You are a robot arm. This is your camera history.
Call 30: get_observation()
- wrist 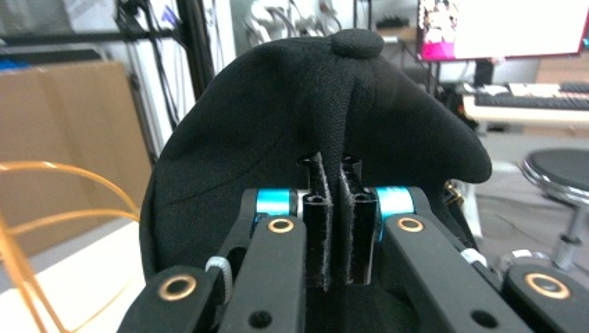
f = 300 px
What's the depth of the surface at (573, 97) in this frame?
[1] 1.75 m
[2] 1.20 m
2
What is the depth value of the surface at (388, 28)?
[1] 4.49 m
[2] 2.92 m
2
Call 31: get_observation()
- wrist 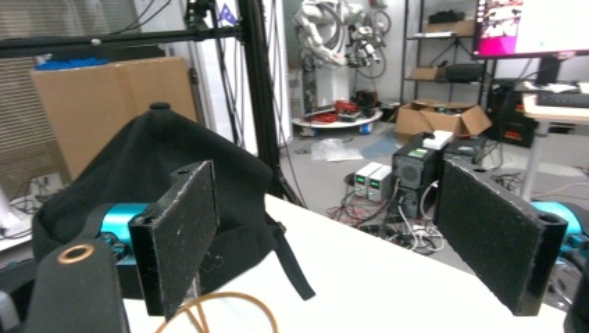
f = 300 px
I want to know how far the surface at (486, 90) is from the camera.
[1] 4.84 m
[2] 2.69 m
2
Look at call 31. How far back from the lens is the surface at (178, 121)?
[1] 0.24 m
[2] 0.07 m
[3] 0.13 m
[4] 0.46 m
1
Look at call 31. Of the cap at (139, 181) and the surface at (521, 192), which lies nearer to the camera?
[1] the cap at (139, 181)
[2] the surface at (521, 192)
1
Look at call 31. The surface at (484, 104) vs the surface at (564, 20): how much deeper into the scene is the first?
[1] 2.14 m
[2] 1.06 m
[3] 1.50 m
3
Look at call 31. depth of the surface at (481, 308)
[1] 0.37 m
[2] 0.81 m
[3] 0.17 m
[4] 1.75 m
1
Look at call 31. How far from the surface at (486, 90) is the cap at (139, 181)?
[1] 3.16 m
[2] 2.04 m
1
